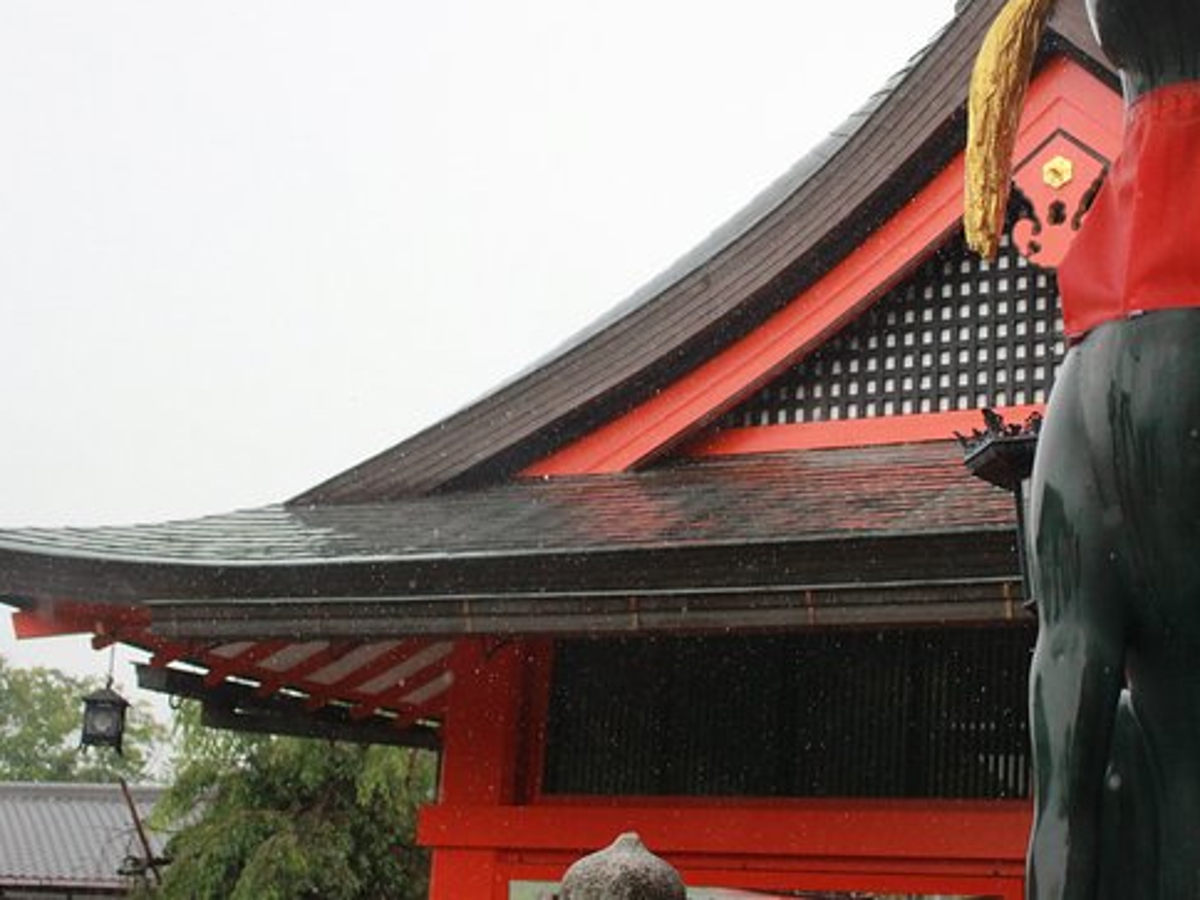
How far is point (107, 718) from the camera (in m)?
9.70
